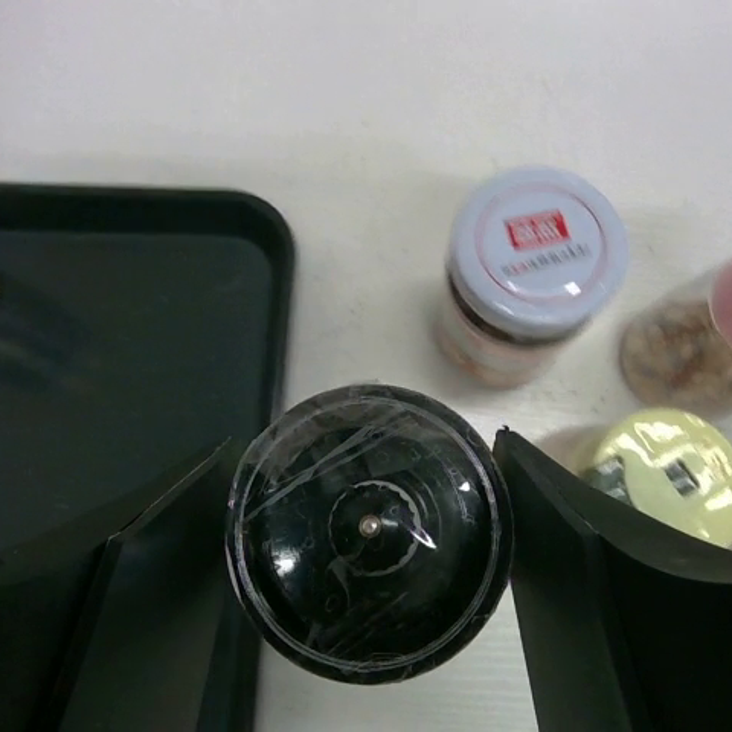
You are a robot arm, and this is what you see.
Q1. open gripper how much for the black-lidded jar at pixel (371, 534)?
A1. roughly 5.9 cm

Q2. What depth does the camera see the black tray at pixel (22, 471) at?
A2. Approximately 28.4 cm.

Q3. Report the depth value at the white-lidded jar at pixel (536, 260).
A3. Looks like 20.7 cm.

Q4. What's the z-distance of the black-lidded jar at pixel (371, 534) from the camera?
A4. About 12.7 cm.

